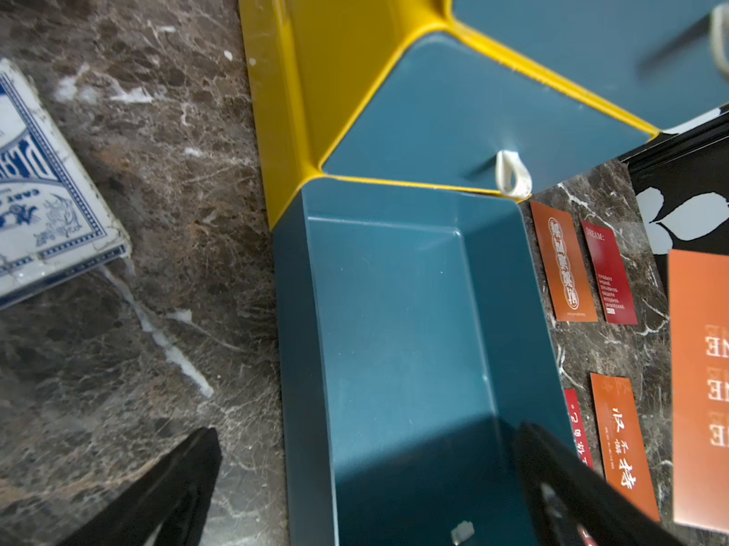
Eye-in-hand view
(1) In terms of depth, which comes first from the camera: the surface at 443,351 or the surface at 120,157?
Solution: The surface at 120,157.
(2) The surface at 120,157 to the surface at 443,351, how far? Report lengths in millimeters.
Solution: 238 millimeters.
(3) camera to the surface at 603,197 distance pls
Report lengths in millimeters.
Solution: 521 millimeters.
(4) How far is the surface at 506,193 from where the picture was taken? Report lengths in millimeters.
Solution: 148 millimeters.
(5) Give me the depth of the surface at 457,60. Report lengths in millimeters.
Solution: 86 millimeters.
